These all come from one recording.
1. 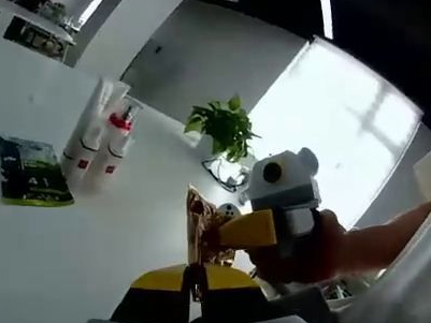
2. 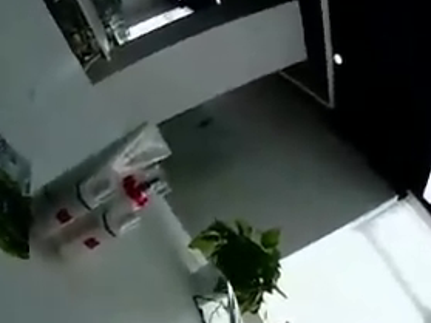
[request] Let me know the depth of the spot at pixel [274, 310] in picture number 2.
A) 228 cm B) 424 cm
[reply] A
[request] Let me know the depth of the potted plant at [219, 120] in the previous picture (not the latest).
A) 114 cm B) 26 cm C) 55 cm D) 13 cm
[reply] A
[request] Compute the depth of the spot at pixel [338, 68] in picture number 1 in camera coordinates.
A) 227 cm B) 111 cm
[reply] A
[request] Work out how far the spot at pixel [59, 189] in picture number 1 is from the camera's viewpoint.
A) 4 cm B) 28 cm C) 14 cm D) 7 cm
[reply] B
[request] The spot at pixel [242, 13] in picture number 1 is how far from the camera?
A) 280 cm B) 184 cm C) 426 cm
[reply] A
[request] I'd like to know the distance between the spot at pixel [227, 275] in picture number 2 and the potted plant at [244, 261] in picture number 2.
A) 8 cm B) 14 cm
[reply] A
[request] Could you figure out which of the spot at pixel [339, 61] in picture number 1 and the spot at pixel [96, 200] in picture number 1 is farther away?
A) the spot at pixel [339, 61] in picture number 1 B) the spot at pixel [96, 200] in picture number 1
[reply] A
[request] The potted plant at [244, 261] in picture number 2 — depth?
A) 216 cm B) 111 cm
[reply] B
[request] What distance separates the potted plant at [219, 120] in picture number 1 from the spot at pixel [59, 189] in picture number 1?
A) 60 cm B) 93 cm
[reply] B
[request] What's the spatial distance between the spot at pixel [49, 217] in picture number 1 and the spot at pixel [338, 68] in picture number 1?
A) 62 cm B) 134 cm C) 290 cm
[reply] C
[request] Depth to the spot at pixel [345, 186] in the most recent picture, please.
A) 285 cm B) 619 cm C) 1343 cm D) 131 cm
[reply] A
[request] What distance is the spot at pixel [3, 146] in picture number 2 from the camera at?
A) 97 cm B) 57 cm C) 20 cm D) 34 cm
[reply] D
